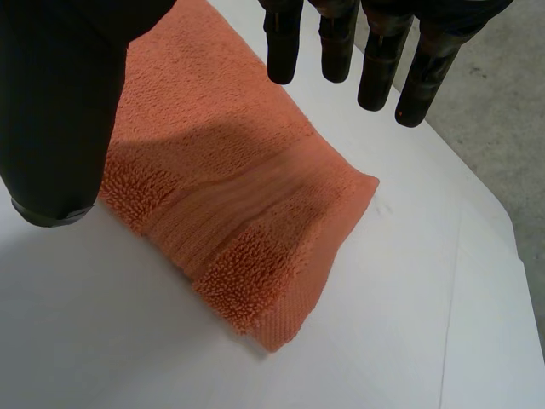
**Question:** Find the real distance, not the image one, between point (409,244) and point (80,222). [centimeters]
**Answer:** approximately 25.4 cm

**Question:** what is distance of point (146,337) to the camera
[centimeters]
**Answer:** approximately 12.6 cm

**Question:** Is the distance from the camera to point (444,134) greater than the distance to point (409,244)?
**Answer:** yep

